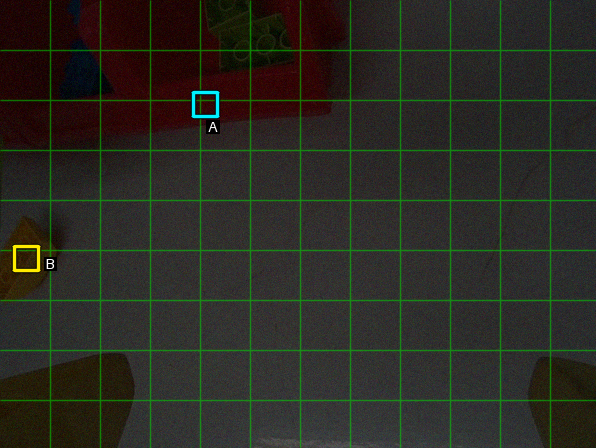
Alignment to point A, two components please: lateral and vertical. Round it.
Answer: left 7 cm, then up 3 cm
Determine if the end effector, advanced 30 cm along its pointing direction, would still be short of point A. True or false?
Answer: false
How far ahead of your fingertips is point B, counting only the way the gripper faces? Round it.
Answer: 20 cm
